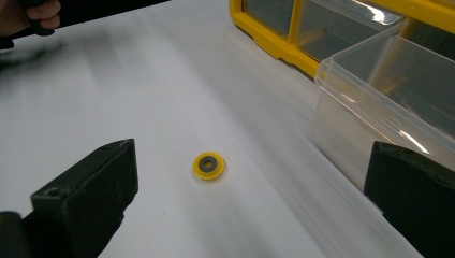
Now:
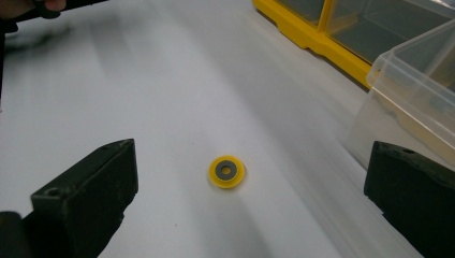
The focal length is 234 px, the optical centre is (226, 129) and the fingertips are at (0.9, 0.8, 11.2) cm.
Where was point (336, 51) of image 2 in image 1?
[304, 60]
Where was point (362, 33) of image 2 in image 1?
[327, 45]
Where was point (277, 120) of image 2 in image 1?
[253, 121]
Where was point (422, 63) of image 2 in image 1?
[362, 70]
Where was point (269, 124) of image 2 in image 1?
[246, 124]
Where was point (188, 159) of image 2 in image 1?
[174, 156]
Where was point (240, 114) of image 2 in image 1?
[221, 116]
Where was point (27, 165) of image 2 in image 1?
[25, 167]
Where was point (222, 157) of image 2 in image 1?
[204, 153]
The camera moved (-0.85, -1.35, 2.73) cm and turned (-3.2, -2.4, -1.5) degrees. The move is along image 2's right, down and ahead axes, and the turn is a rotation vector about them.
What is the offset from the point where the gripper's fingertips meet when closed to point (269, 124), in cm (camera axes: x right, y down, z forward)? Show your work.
Same point in image 1: (246, 124)
Lens distortion: small
With the camera's turn undone = (246, 124) rotated by (3.2, 2.4, 1.5) degrees = (256, 112)
Disparity in x = 256 - 269 = -13 px
Pixels from centre = 256 - 226 = 30 px
Depth = (focal length × move right - pixels from centre × move ahead) / disparity = (234 × (-0.85) - 30 × 2.73) / (-13) = (-198.9 - 81.9) / (-13) = -280.8 / (-13) = 21.6 cm
Right of the camera = (x - centre x) × depth / focal length = (269 - 226) × 21.6 / 234 = 4.0 cm
Down from the camera = (y - centre y) × depth / focal length = (124 - 129) × 21.6 / 234 = -0.5 cm
From the fingertips = (right, down, depth) - fingertips = (4.0, -0.5, 21.6) - (0.9, 0.8, 11.2) = (3.1, -1.3, 10.4) cm
Would closing now pinch that exact spot? no
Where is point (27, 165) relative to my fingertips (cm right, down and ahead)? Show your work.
Same point in image 1: (25, 167)
Lens distortion: small
With the camera's turn undone = (25, 167) rotated by (3.2, 2.4, 1.5) degrees = (42, 148)
Disparity in y = 148 - 165 = -17 px
Pixels from centre = 148 - 129 = 19 px
Depth = (focal length × move down - pixels from centre × move ahead) / disparity = (234 × (-1.35) - 19 × 2.73) / (-17) = (-315.9 - 51.87) / (-17) = -367.77 / (-17) = 21.6 cm
Right of the camera ≈ -18.6 cm
Down from the camera ≈ 3.3 cm
From the fingertips = (right, down, depth) - fingertips = (-18.6, 3.3, 21.6) - (0.9, 0.8, 11.2) = (-19.5, 2.5, 10.4) cm
Would closing now pinch that exact spot? no
